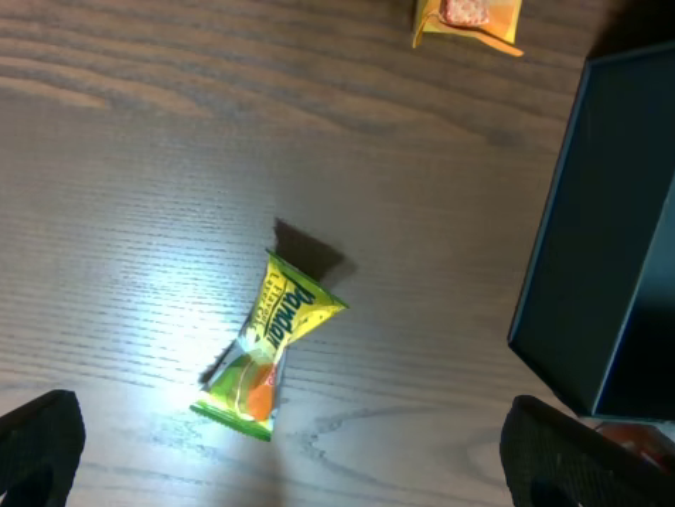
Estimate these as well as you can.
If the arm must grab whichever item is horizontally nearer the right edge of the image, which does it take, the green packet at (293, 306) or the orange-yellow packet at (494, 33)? the orange-yellow packet
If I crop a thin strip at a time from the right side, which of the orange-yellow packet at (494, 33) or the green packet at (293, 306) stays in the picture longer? the green packet
